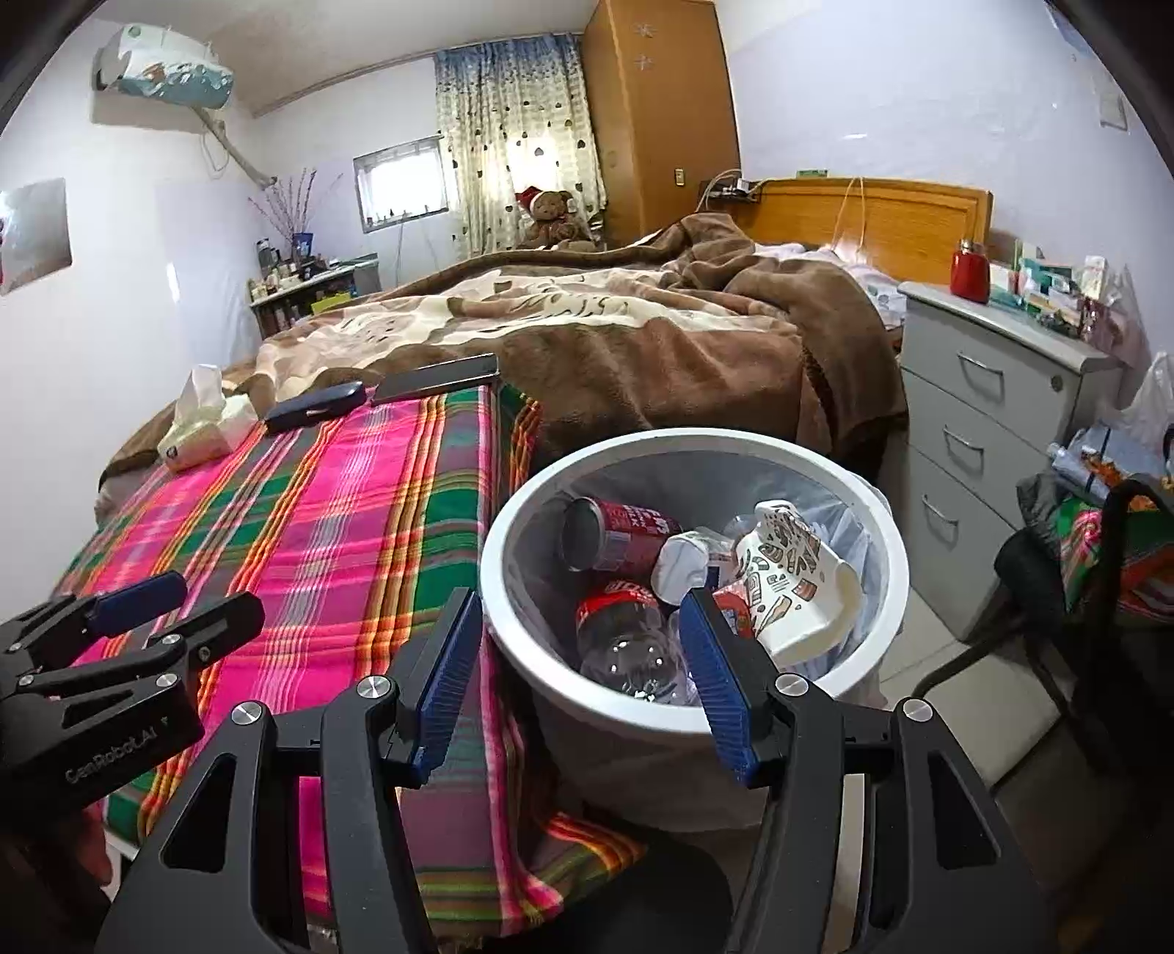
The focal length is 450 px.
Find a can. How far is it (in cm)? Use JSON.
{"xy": [609, 538], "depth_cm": 28.7}
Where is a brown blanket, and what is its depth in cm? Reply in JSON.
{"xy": [682, 329], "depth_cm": 75.2}
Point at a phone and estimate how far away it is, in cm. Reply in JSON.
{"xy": [467, 372], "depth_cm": 51.5}
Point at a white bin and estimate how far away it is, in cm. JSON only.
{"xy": [637, 759], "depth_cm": 18.1}
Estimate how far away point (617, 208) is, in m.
2.122
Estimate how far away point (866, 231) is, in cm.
98.0
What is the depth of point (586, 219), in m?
2.386
